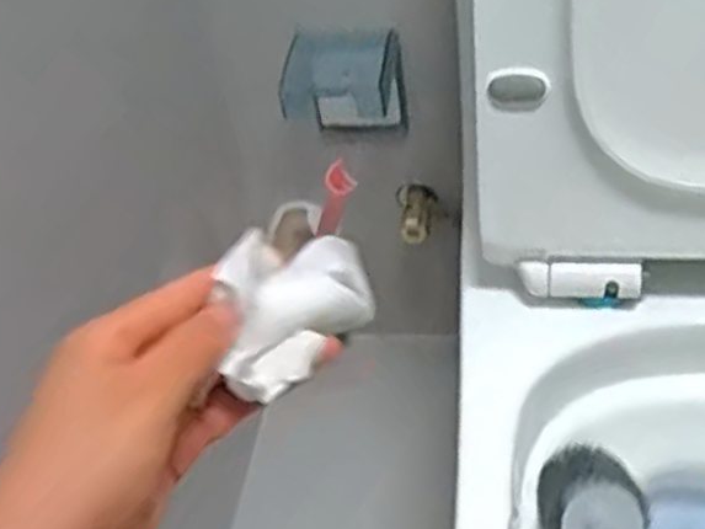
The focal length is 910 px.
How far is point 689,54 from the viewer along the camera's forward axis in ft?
1.910

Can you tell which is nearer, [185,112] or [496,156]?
[496,156]

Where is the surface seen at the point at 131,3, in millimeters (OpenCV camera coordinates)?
(-151, -180, 631)

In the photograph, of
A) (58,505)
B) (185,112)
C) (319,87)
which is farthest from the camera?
(319,87)

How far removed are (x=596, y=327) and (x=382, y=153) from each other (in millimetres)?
401

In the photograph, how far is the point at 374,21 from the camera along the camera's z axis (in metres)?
0.884

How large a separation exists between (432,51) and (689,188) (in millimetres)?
387

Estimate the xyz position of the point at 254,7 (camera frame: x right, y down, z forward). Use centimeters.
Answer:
(-8.4, -22.1, 78.3)

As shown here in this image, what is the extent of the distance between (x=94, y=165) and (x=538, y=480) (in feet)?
1.267

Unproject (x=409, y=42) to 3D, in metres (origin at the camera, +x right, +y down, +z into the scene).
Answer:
(0.058, -0.227, 0.924)

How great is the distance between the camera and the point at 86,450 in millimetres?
309

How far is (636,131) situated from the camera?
607mm

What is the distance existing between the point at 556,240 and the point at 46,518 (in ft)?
1.436

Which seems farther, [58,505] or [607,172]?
[607,172]

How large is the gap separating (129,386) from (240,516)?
0.711 meters

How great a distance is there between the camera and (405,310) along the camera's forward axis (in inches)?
41.51

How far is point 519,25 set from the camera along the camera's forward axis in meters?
0.589

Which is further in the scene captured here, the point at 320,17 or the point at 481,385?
the point at 320,17

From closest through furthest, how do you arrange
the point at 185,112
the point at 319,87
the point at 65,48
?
the point at 65,48, the point at 185,112, the point at 319,87

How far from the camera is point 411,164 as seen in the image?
39.71 inches

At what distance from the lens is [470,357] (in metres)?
0.672

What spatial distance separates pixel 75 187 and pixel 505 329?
32.3 cm

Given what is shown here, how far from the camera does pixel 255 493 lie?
1.000 m
